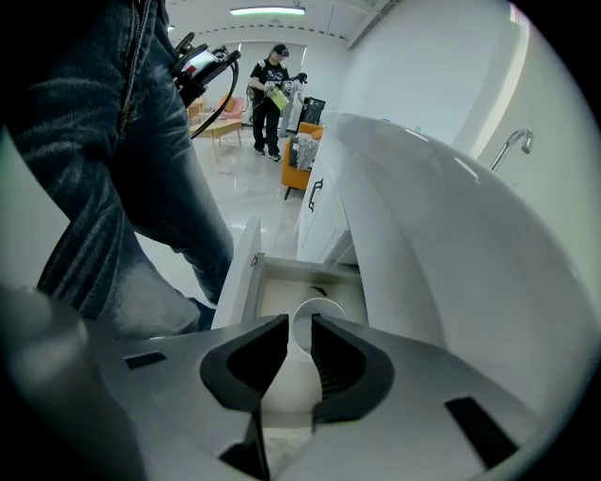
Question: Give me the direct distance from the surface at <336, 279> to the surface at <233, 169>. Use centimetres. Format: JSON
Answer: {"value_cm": 179.2}

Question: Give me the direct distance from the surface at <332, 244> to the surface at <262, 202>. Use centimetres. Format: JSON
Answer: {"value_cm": 110.0}

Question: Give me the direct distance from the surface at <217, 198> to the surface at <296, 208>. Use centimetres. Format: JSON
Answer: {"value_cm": 73.5}

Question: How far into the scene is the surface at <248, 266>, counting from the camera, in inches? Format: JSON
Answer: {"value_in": 6.8}

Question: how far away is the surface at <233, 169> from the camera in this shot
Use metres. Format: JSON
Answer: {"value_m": 1.477}

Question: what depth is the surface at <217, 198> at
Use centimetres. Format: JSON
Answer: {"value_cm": 113.7}

